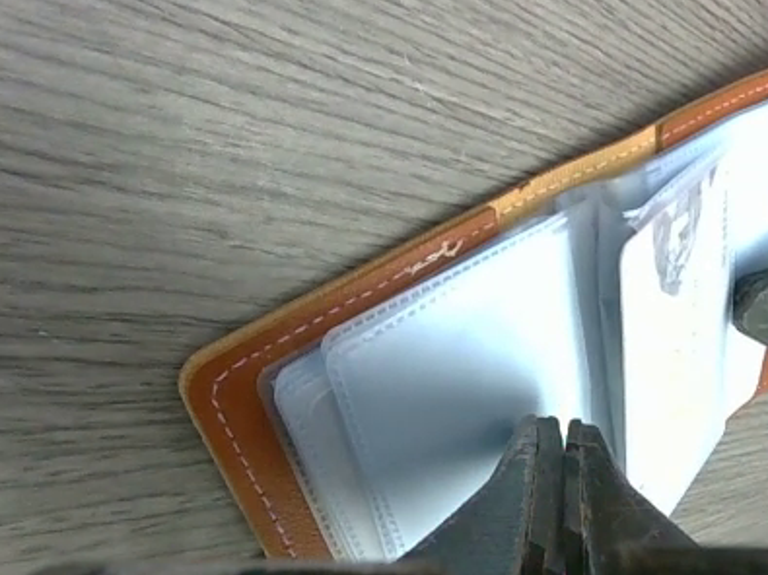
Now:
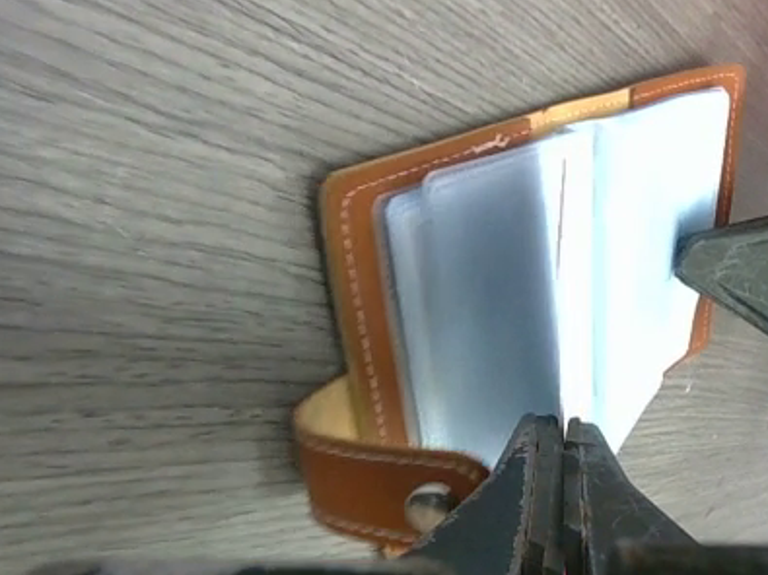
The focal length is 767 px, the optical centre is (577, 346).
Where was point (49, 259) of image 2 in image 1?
out of view
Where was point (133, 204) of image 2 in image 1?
[24, 277]
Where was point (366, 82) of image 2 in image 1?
[349, 93]
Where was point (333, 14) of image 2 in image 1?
[297, 10]
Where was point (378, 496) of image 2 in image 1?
out of view
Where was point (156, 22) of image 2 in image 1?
[34, 42]
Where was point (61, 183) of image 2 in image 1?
out of view
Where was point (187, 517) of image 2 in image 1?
out of view
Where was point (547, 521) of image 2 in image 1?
on the gripper
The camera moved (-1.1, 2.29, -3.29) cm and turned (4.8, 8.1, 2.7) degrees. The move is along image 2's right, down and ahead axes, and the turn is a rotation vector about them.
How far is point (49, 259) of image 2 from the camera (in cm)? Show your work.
Same point in image 1: out of view, so can't triangulate
Estimated depth ≈ 10.3 cm
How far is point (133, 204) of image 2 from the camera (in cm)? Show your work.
Same point in image 1: (24, 277)
Lens distortion: too large to triangulate
Estimated depth ≈ 11.1 cm
